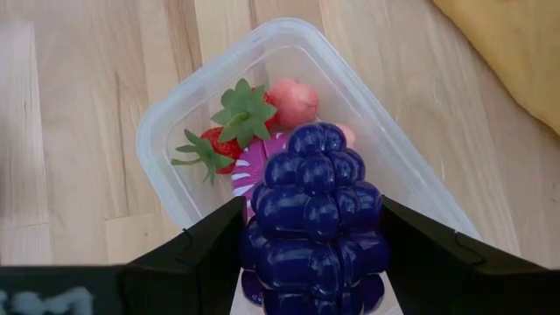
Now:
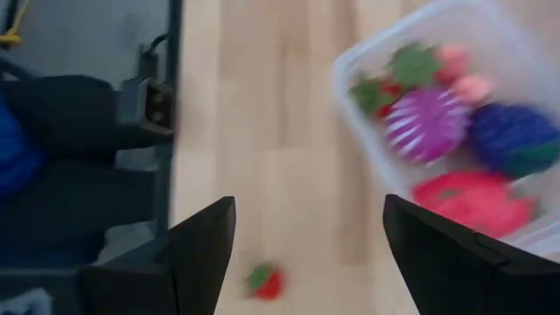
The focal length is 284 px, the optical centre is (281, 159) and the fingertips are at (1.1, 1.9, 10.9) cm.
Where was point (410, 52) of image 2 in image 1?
[238, 94]
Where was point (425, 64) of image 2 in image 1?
[255, 108]
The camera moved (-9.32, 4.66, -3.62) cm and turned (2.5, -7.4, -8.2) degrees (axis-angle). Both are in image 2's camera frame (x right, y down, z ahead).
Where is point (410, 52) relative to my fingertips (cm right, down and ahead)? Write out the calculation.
Match in image 1: (238, 94)
Lens distortion: small
Without the rotation = (238, 94) rotated by (-2.5, 7.4, 8.2) degrees = (284, 105)
Parallax in x = 284 - 410 = -126 px
Pixels from centre = 284 - 281 = 3 px
Depth = (focal length × move right - pixels from centre × move ahead) / parallax = (284 × (-9.32) - 3 × (-3.62)) / (-126) = (-2646.88 - (-10.86)) / (-126) = -2636.02 / (-126) = 20.9 cm
Right of the camera ≈ 9.7 cm
Down from the camera ≈ -7.9 cm
From the fingertips = (right, down, depth) - fingertips = (9.7, -7.9, 20.9) - (1.1, 1.9, 10.9) = (8.6, -9.8, 10.0) cm
Between the fingers? no
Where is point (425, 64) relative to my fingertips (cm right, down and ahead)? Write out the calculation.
Match in image 1: (255, 108)
Lens distortion: small
Without the rotation = (255, 108) rotated by (-2.5, 7.4, 8.2) degrees = (298, 120)
Parallax in x = 298 - 425 = -127 px
Pixels from centre = 298 - 281 = 17 px
Depth = (focal length × move right - pixels from centre × move ahead) / parallax = (284 × (-9.32) - 17 × (-3.62)) / (-127) = (-2646.88 - (-61.54)) / (-127) = -2585.34 / (-127) = 20.4 cm
Right of the camera ≈ 10.5 cm
Down from the camera ≈ -6.9 cm
From the fingertips = (right, down, depth) - fingertips = (10.5, -6.9, 20.4) - (1.1, 1.9, 10.9) = (9.4, -8.8, 9.5) cm
Between the fingers? no
